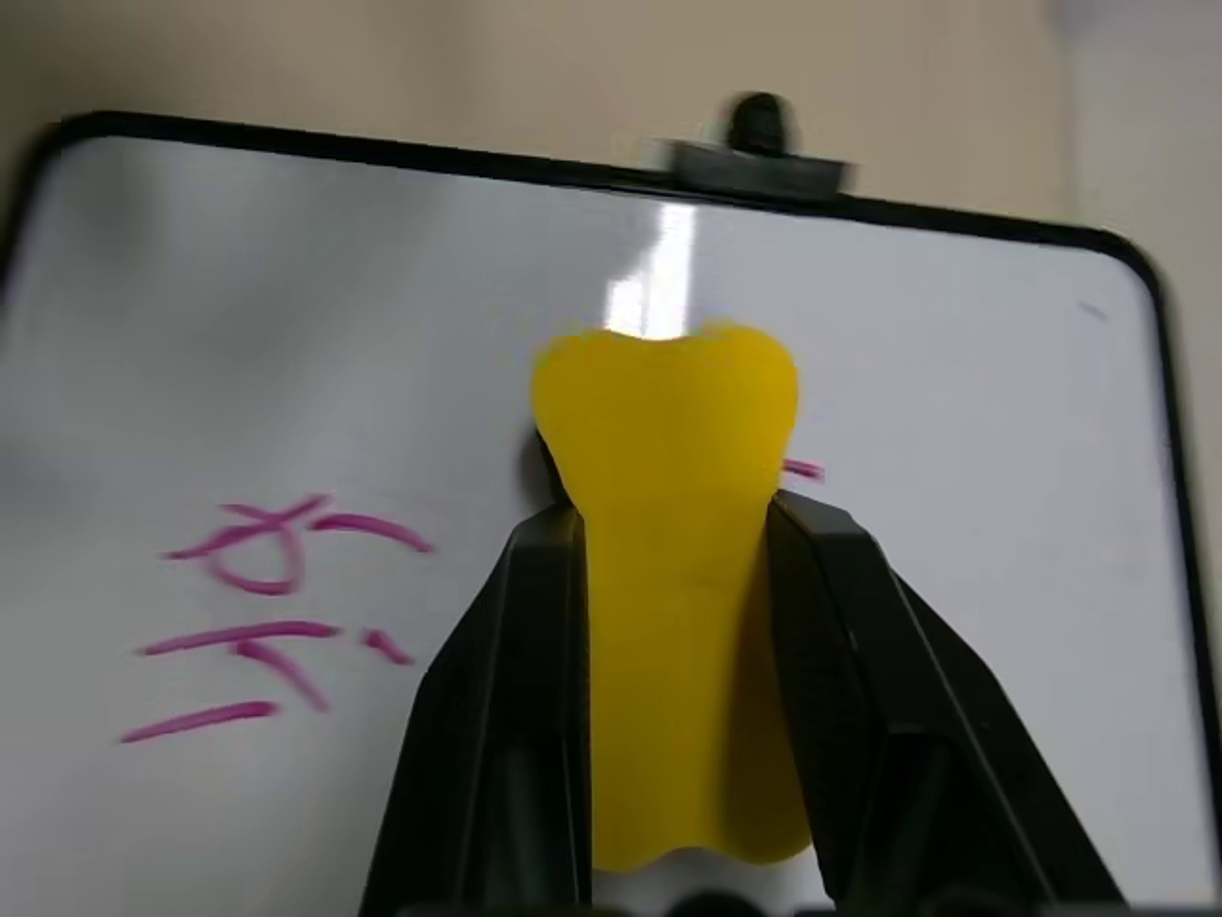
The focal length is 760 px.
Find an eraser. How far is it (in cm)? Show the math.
Location: (665, 575)
Endpoints: (662, 339), (685, 847)
Size in the image = sqrt((685 - 662)^2 + (847 - 339)^2) = 509 px
Real size ≈ 6.0 cm
Depth = focal length * real size / size in the image = 760 * 6.0 / 509 = 9.0 cm
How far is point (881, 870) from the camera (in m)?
0.07
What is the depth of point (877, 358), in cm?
12.3
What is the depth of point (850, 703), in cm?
6.6
